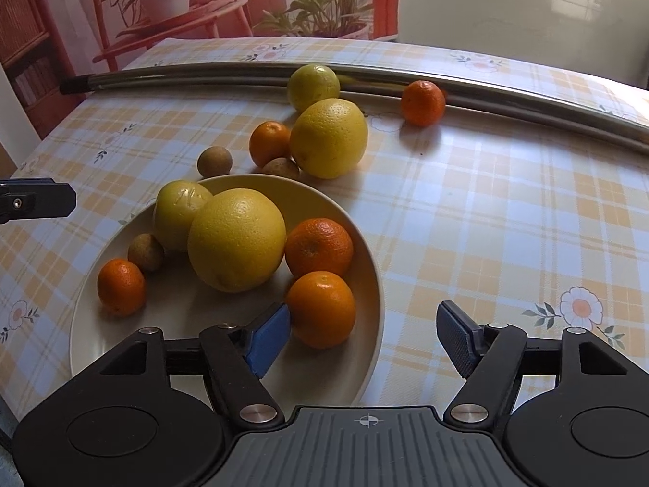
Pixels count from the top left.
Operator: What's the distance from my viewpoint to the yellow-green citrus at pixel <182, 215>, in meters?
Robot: 0.20
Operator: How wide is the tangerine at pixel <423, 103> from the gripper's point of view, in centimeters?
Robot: 4
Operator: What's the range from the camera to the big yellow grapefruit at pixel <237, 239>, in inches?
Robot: 7
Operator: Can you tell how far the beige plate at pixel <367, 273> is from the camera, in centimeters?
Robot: 19
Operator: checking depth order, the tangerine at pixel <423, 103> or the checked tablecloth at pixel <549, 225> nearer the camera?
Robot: checked tablecloth
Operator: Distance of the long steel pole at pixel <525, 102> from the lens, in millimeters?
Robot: 289
